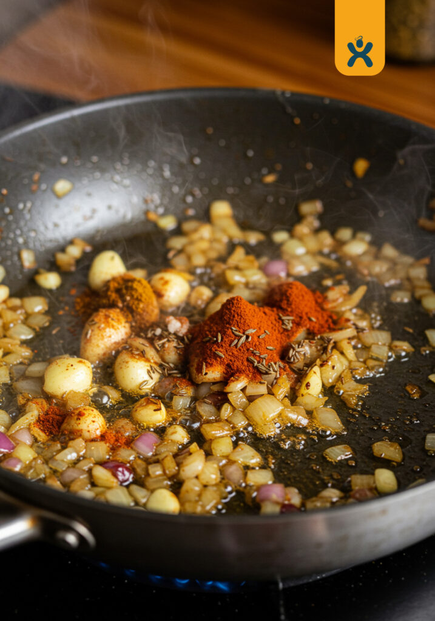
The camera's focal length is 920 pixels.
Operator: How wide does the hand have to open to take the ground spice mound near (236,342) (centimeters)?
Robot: 5.1 centimeters
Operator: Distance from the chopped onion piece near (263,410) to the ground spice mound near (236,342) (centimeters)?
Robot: 3.8 centimeters
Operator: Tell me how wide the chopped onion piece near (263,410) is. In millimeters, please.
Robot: 14 millimeters
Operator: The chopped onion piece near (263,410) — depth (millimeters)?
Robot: 468 millimeters
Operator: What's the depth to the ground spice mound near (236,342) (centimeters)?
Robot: 47.7 centimeters
